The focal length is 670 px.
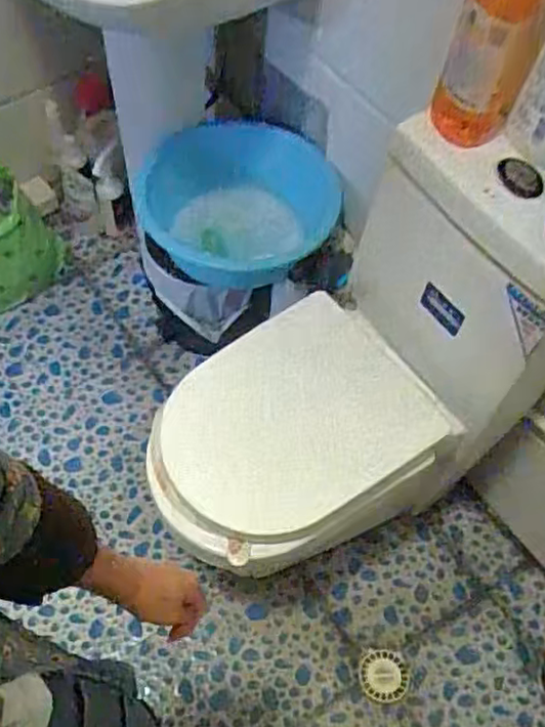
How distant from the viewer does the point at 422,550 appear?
4.883 feet

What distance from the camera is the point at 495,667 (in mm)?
1353

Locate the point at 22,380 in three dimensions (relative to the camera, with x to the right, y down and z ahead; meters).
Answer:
(-0.640, 0.046, 1.670)

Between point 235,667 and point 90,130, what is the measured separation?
1.353 metres

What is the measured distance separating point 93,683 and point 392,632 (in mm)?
1043

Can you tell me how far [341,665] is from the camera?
1334 millimetres

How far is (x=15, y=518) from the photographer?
1.308ft

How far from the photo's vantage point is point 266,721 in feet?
4.092

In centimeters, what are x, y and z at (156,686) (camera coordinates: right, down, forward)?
(-23.6, 65.8, 126.3)

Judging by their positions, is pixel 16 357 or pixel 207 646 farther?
pixel 16 357

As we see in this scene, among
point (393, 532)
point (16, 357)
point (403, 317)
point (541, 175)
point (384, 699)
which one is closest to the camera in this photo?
point (541, 175)

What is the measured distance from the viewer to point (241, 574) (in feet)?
4.620

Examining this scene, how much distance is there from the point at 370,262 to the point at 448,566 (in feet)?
2.315

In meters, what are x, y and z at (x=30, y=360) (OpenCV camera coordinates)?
(-0.624, -0.002, 1.694)

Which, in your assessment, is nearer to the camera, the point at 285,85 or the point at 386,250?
the point at 386,250

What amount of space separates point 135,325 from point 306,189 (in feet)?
1.940

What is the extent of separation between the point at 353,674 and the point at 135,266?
118.2 centimetres

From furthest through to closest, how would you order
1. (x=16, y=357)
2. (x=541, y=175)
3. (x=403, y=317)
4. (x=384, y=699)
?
(x=16, y=357)
(x=384, y=699)
(x=403, y=317)
(x=541, y=175)

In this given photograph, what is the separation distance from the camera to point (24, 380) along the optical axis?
5.471 feet

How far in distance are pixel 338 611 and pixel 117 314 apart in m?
0.954

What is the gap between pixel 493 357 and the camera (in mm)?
1100

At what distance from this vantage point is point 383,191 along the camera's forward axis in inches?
45.26

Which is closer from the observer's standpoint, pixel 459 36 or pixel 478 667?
pixel 459 36
